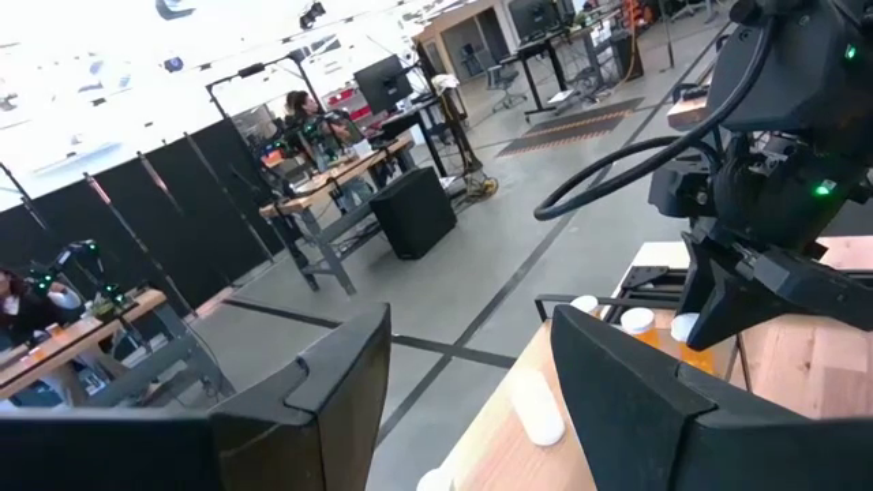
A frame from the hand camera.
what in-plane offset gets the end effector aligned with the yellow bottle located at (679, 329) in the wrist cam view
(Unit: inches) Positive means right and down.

(7.1, 4.9)

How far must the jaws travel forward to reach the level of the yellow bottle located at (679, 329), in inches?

8.3

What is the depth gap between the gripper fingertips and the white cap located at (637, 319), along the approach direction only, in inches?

9.3

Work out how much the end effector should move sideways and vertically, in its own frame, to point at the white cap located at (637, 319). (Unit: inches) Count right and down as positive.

(6.2, 5.1)

